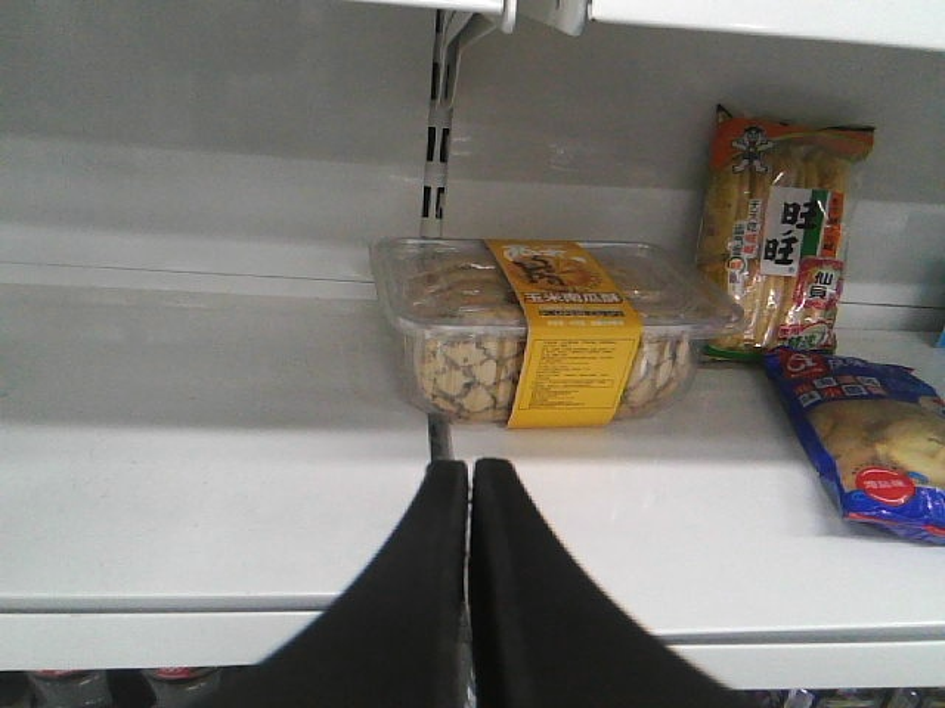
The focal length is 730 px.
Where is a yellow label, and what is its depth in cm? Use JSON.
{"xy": [585, 328], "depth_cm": 45.6}
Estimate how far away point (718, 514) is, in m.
0.441
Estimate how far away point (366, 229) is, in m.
0.646
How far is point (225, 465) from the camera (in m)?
0.439
